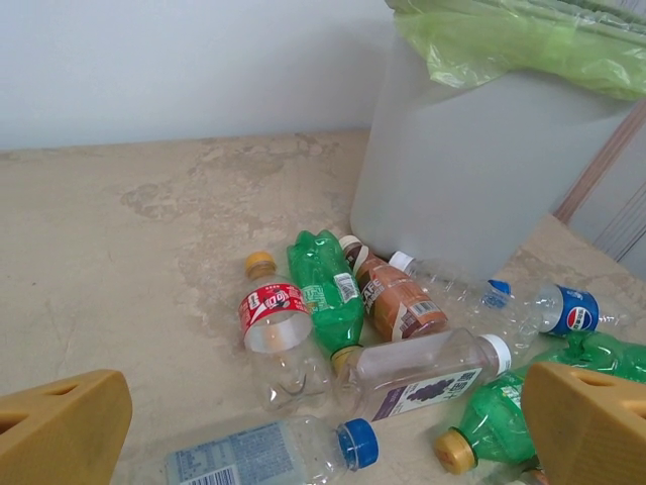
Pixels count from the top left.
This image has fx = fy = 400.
Left/right direction to push the brown bottle at (397, 300) to the red-label bottle at (275, 321): left.
In this image, the closer of the light green bag at (505, 51) and the purple-label bottle at (419, 372) to the gripper's fingertips is the purple-label bottle.
To place the red-label bottle at (275, 321) at the blue-label bottle at (558, 308), the robot would have to move it horizontally to the right in the image.
Toward the red-label bottle at (275, 321), the light green bag at (505, 51) must move in the image in this vertical direction: down.
If the robot picked up the green bottle at (323, 286), it would carry it to the blue-label bottle at (558, 308) by moving it to the right in the frame.
Vertical direction of the blue-label bottle at (558, 308) from the light green bag at (505, 51) in the frame: down
The way the light green bag at (505, 51) must go, vertically in the frame, to land at the brown bottle at (397, 300) is down.
